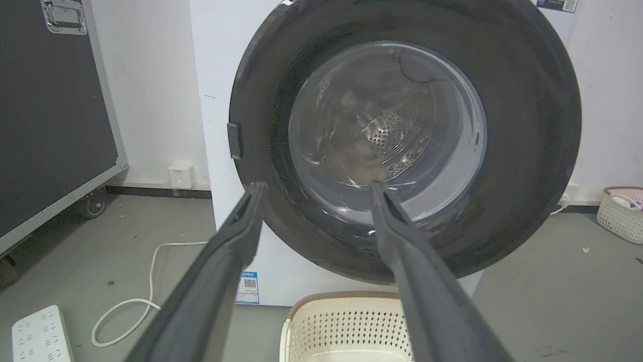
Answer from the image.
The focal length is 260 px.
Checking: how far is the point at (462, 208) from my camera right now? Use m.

0.46

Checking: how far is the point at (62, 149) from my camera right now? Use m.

0.80

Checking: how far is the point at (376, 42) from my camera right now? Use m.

0.39

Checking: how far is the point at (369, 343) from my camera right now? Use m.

0.60

